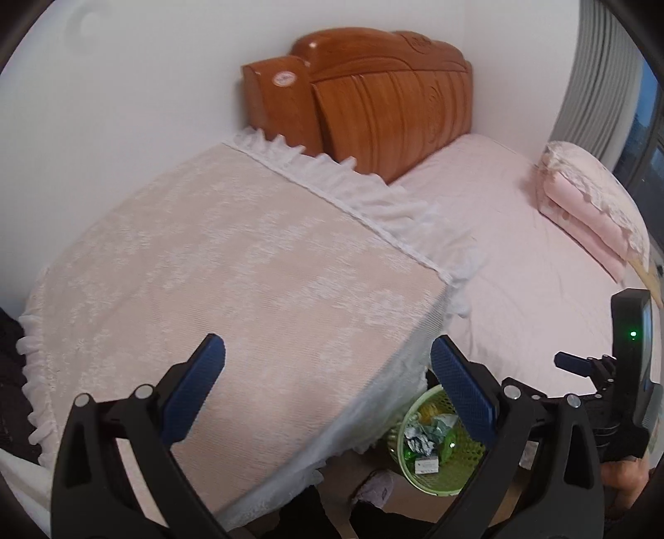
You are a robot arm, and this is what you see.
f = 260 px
**Check: the wooden headboard at (374, 95) nearer than 40 cm to camera? Reply YES or NO.**
NO

**In this picture, how far from the camera is the spot at (256, 314)?**
27.1 cm

**What's the distance between the wooden headboard at (374, 95) and the spot at (254, 258)?**
63.7 cm

